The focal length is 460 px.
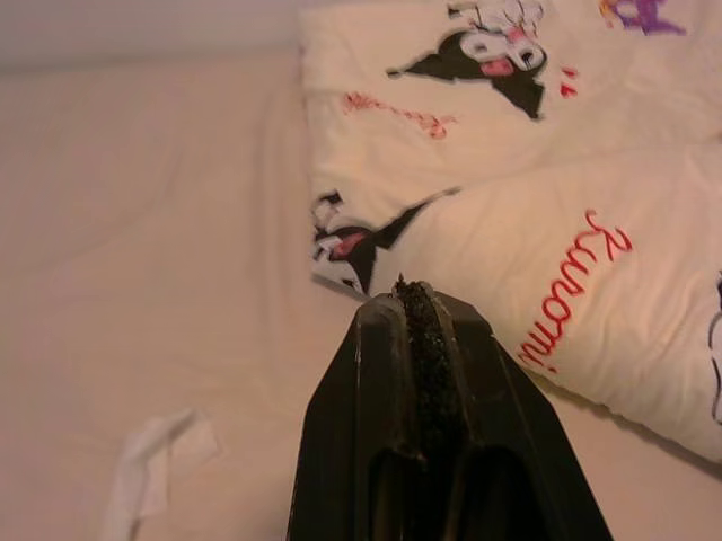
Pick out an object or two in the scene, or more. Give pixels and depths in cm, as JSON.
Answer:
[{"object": "tissue", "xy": [152, 475], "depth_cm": 35.2}]

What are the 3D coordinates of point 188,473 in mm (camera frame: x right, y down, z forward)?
(-138, 165, 354)

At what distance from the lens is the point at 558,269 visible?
1.096ft

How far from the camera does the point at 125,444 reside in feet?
1.21

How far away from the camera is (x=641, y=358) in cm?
30.8

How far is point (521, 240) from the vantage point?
1.138ft

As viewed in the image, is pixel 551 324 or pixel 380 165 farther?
pixel 380 165

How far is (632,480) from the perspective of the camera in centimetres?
33.8

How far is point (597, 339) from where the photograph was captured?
317 millimetres

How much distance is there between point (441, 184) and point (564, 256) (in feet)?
0.55

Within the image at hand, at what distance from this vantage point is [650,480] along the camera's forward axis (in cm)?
33.7

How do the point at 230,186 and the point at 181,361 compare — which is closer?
the point at 181,361

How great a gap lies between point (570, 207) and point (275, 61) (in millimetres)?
568

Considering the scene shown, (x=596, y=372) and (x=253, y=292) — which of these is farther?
(x=253, y=292)

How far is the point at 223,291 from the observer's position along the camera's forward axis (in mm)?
456

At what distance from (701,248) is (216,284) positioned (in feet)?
1.38

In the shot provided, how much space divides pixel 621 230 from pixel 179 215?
0.45 meters

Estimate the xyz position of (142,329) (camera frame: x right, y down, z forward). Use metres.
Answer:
(-0.213, 0.063, 0.433)
